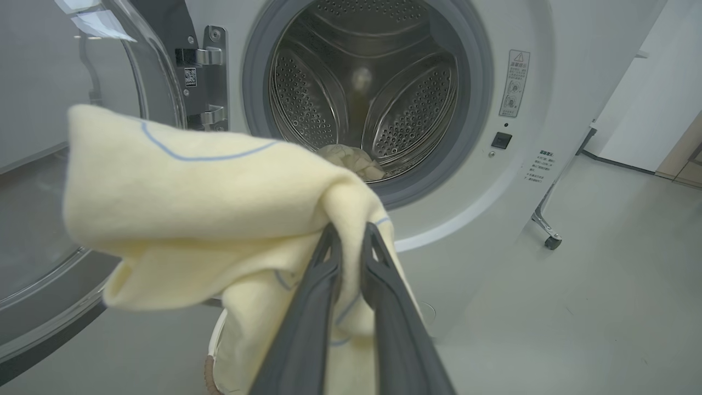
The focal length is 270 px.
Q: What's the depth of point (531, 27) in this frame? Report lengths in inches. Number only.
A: 12.1
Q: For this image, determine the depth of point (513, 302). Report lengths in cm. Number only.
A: 80.0
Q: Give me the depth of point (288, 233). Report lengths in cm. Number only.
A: 10.1
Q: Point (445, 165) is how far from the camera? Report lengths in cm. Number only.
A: 40.3
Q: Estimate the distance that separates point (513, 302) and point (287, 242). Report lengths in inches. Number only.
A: 35.8
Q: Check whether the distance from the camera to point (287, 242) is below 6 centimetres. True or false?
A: False
